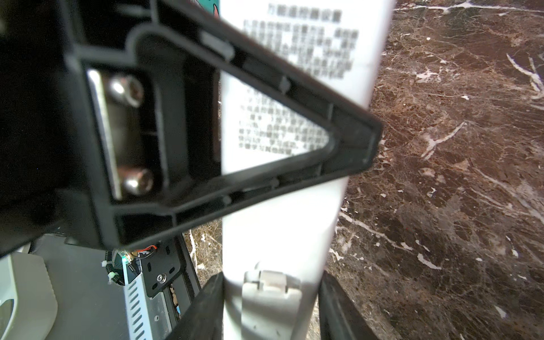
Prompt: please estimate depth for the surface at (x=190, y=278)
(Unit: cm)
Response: Estimated at 29.8 centimetres.

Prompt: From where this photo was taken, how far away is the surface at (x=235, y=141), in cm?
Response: It's 6.4 centimetres away.

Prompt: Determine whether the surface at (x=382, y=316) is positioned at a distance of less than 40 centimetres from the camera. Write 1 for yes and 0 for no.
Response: 1

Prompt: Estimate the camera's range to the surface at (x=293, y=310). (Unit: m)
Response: Maybe 0.083 metres.

